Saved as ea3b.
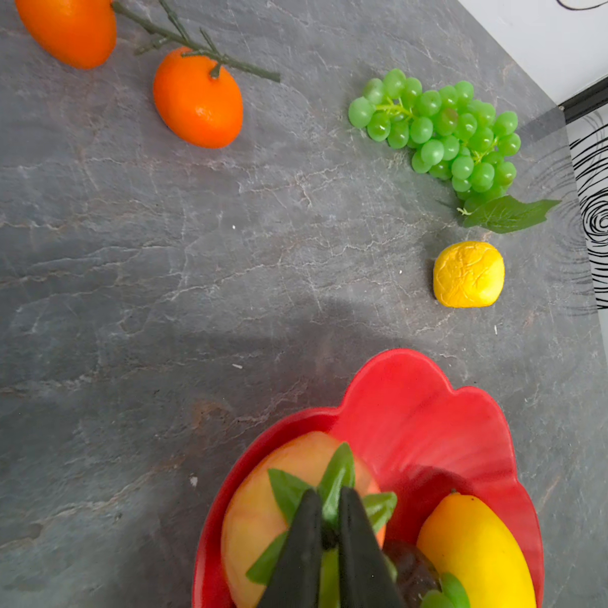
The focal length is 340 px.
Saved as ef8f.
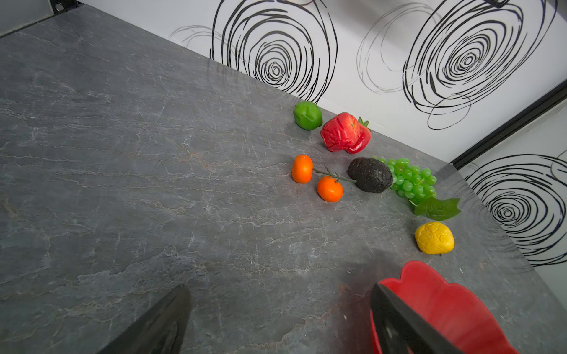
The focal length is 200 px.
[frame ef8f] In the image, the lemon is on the right.
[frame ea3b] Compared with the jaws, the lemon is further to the right in the image.
